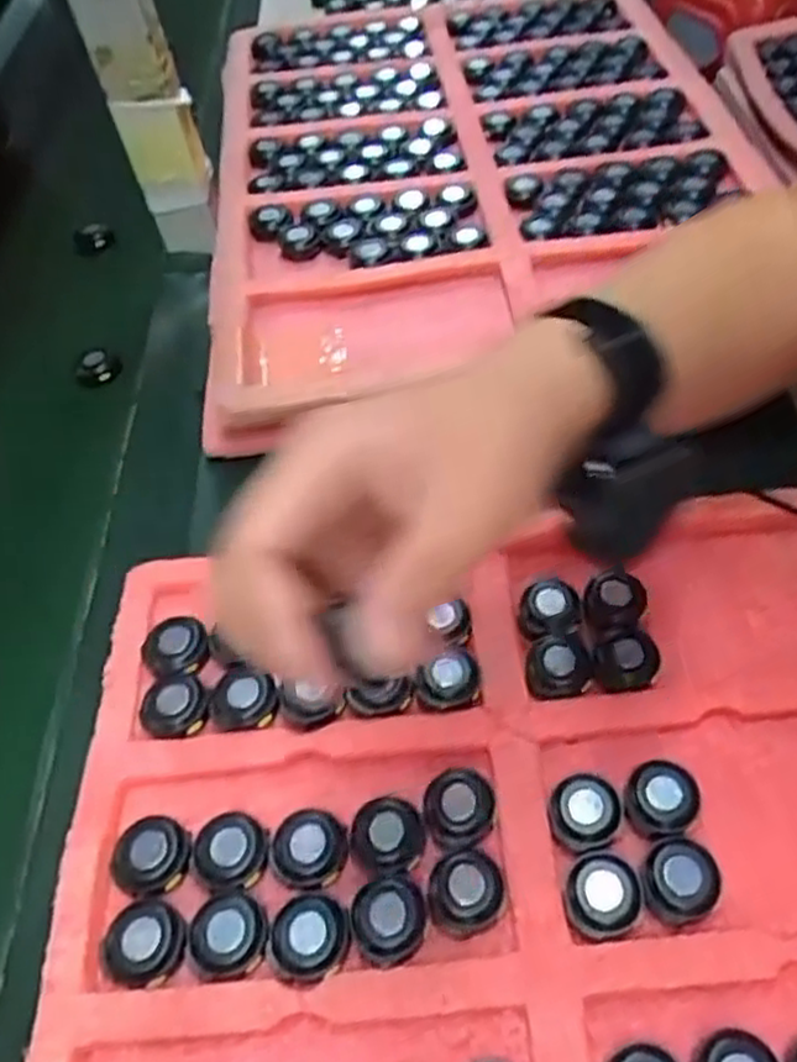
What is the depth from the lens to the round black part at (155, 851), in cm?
34.3
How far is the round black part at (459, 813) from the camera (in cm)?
34.5
